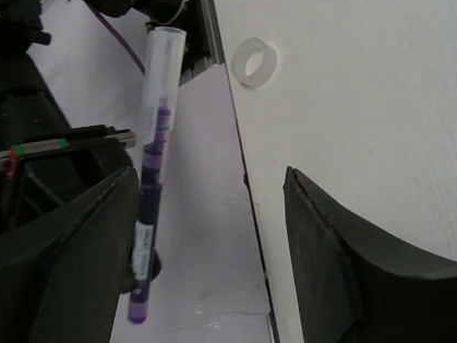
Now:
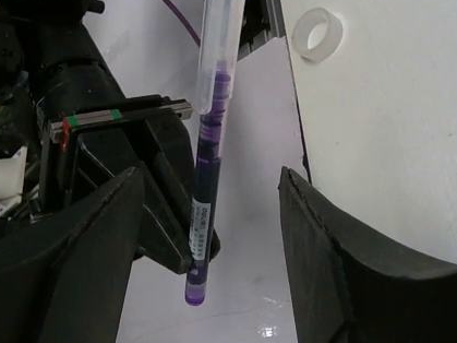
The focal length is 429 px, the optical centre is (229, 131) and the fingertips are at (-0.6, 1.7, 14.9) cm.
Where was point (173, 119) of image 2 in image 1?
[118, 148]
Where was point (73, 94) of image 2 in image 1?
[20, 124]
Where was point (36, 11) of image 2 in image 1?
out of view
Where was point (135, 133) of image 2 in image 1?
[81, 162]
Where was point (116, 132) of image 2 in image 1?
[62, 161]
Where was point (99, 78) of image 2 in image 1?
[45, 108]
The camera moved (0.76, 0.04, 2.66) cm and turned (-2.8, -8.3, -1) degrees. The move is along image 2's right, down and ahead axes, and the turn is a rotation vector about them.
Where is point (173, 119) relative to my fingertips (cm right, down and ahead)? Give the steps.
Match in image 1: (118, 148)
Lens distortion: small
Corrected for the turn = (118, 148) rotated by (2.8, 8.3, 1) degrees = (182, 125)
Parallax in x = 182 - 173 = 9 px, too small to triangulate
Depth by eye ≈ 23.2 cm
Right of the camera = (x - centre x) × depth / focal length = (173 - 229) × 23.2 / 429 = -3.0 cm
Down from the camera = (y - centre y) × depth / focal length = (119 - 131) × 23.2 / 429 = -0.6 cm
From the fingertips = (right, down, depth) - fingertips = (-3.0, -0.6, 23.2) - (-0.6, 1.7, 14.9) = (-2.4, -2.3, 8.3) cm
Between the fingers? no
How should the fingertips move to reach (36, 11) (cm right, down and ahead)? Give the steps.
Match in image 1: out of view, so can't triangulate
Depth by eye ≈ 28.9 cm
Right of the camera = (x - centre x) × depth / focal length = (36 - 229) × 28.9 / 429 = -13.0 cm
Down from the camera = (y - centre y) × depth / focal length = (11 - 131) × 28.9 / 429 = -8.1 cm
From the fingertips = (right, down, depth) - fingertips = (-13.0, -8.1, 28.9) - (-0.6, 1.7, 14.9) = (-12.4, -9.8, 14.0) cm
Between the fingers? no
